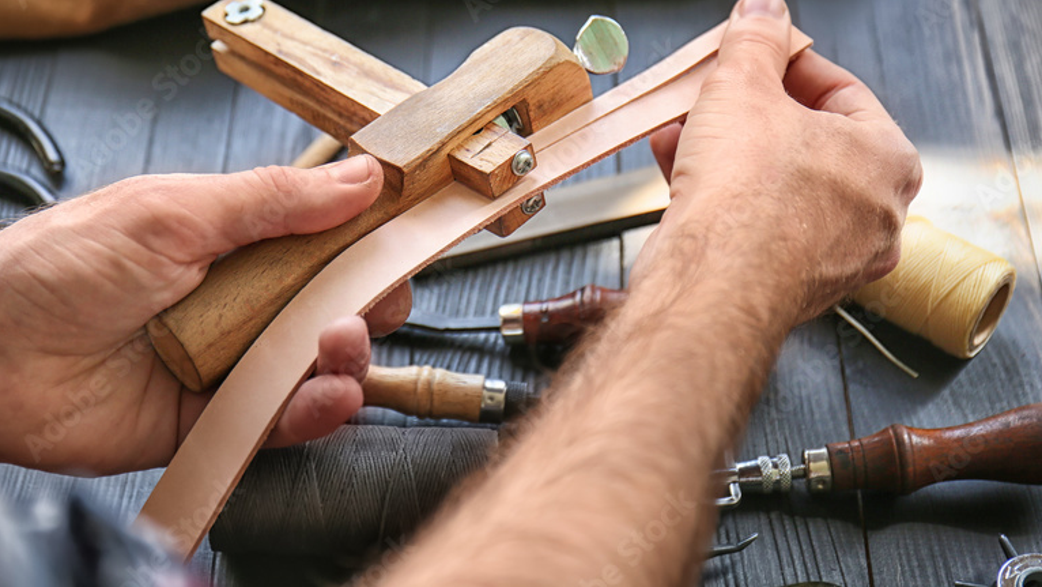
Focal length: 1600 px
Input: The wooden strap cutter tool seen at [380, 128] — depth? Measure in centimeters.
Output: about 54.9 cm
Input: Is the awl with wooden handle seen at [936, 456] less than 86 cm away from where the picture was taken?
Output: yep
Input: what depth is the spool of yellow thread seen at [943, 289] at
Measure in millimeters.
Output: about 581 mm
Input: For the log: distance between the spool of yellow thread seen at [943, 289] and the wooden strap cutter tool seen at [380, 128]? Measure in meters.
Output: about 0.213 m
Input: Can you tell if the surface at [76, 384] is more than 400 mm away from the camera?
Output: yep
